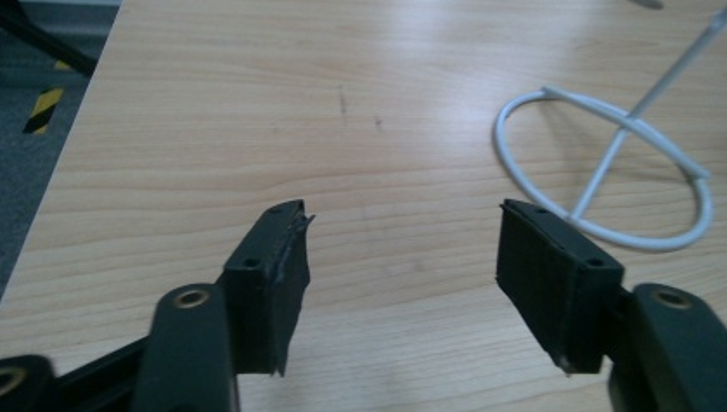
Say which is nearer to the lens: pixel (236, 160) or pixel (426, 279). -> pixel (426, 279)
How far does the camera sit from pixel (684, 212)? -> 0.224 meters
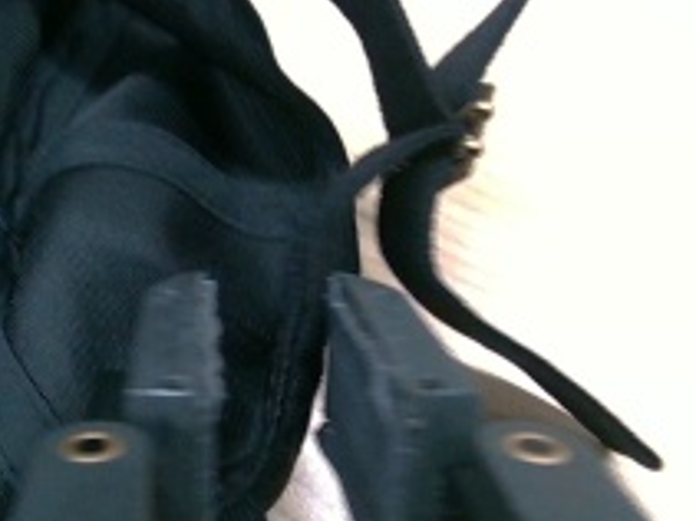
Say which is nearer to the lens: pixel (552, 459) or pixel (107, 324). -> pixel (552, 459)
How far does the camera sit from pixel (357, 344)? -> 0.088 meters
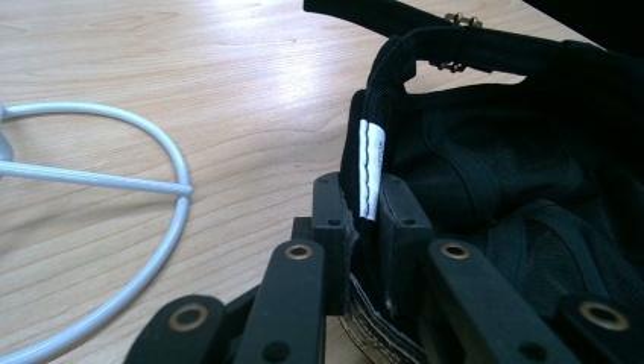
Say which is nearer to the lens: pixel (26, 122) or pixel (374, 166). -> pixel (374, 166)
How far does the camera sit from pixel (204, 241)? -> 0.147 meters
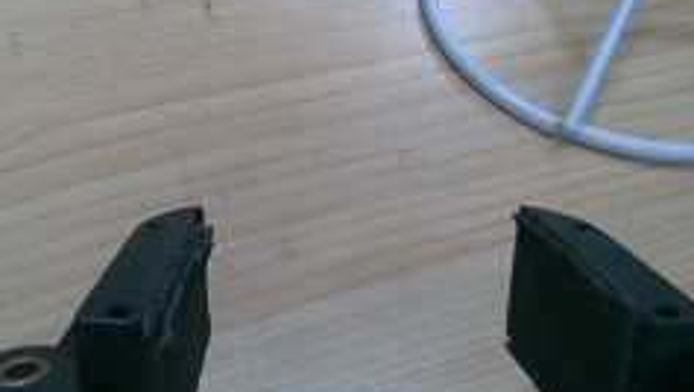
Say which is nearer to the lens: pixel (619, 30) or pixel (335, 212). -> pixel (335, 212)
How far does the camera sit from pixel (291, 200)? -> 0.170 meters
